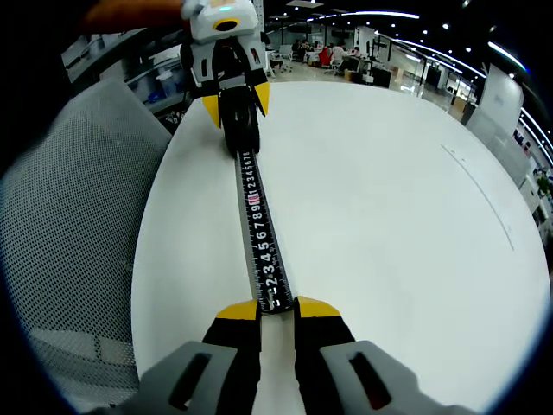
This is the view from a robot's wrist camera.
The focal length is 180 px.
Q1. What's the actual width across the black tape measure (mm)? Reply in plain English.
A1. My estimate is 25 millimetres.

